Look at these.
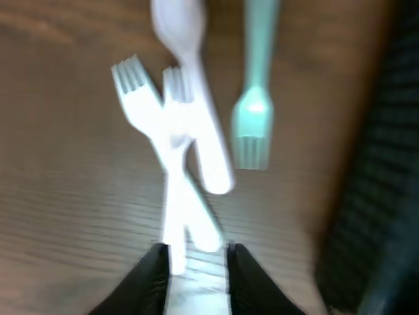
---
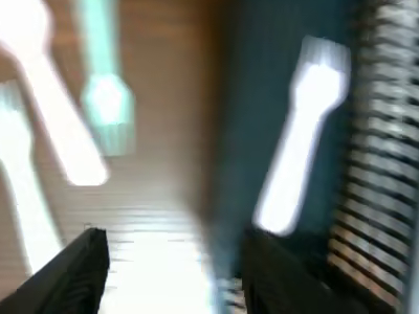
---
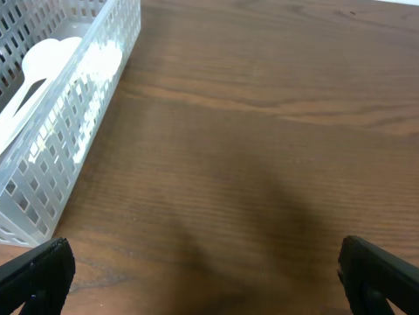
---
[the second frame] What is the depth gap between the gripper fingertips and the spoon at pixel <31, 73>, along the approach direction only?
I'd say 17.2 centimetres.
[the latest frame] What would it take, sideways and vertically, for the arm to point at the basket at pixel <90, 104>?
The move is 9.3 centimetres to the left and 1.3 centimetres up.
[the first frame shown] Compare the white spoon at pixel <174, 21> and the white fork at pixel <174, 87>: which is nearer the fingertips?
That would be the white fork.
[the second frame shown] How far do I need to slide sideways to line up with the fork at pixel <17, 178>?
Roughly 11.5 centimetres to the left.
